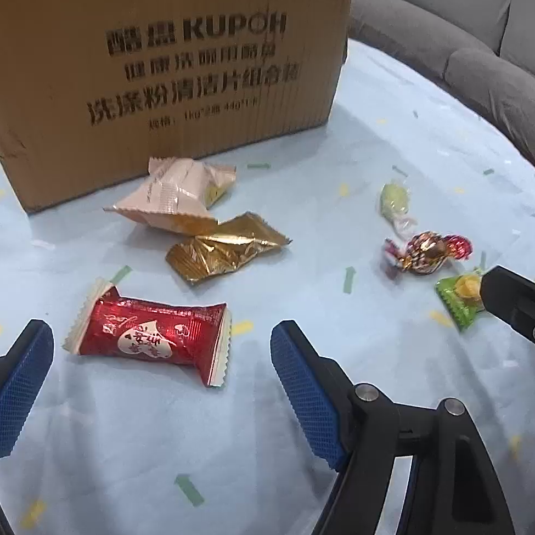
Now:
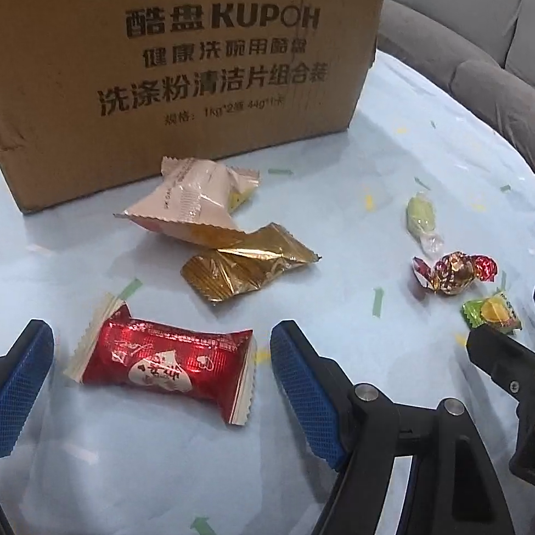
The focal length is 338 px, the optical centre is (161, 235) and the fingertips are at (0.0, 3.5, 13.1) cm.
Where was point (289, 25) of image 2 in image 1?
[257, 32]
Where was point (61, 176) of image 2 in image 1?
[60, 178]
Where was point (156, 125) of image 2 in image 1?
[141, 130]
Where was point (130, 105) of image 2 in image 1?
[116, 114]
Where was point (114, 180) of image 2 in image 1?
[106, 180]
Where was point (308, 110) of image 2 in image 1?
[283, 108]
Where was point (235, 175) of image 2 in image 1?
[212, 171]
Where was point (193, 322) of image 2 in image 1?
[174, 298]
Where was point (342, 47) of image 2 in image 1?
[311, 48]
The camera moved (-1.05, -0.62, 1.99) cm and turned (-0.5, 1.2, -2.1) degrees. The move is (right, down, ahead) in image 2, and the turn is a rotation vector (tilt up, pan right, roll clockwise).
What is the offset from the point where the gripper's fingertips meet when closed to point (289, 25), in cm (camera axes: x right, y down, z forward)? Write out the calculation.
In image 1: (257, 32)
Lens distortion: too large to triangulate
Estimated depth ≈ 13.6 cm
Right of the camera ≈ 6.4 cm
Down from the camera ≈ -10.5 cm
From the fingertips = (right, down, depth) − fingertips = (6.4, -10.5, 13.6) − (0.0, 3.5, 13.1) = (6.4, -14.0, 0.5) cm
Is that point where the fingertips would close? no
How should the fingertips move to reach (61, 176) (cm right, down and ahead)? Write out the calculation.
In image 1: (60, 178)
Lens distortion: small
Without the rotation = (60, 178) rotated by (0.5, -1.2, 2.1) degrees = (54, 171)
Parallax in x = 54 − 61 = -7 px, too small to triangulate
Estimated depth ≈ 16.1 cm
Right of the camera ≈ -5.0 cm
Down from the camera ≈ -2.9 cm
From the fingertips = (right, down, depth) − fingertips = (-5.0, -2.9, 16.1) − (0.0, 3.5, 13.1) = (-5.0, -6.4, 3.0) cm
Is that point where the fingertips would close? no
